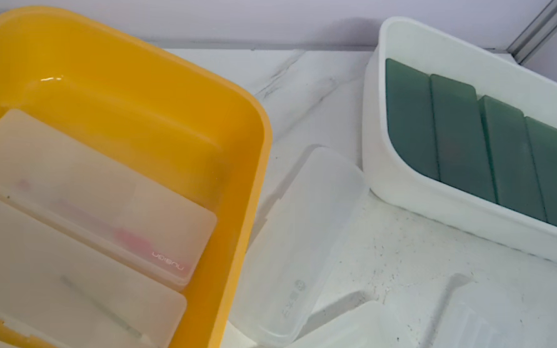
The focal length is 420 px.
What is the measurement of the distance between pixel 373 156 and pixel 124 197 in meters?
0.257

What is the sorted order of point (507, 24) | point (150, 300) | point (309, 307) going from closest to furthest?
point (150, 300) < point (309, 307) < point (507, 24)

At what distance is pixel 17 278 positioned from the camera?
0.288 m

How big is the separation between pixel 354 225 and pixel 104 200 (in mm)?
252

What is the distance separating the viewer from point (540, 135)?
23.96 inches

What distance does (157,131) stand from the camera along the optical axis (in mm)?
422

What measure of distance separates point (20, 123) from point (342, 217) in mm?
313

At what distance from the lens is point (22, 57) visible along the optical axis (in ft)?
1.234

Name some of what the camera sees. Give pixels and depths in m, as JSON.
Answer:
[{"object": "yellow bin", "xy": [137, 57], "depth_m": 0.395}]

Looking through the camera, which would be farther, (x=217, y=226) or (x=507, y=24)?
(x=507, y=24)

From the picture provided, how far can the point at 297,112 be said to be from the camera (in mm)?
515

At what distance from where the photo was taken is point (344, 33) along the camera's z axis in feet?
2.038

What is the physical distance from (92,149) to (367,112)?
29.9 cm

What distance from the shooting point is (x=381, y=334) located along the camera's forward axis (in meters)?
0.389

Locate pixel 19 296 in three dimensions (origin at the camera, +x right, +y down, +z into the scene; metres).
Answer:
(-0.183, 0.081, 0.282)

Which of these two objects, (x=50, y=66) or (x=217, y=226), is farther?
(x=50, y=66)

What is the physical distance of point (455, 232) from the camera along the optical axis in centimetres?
49.6

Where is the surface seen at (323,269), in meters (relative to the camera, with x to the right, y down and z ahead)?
(0.043, 0.089, 0.406)
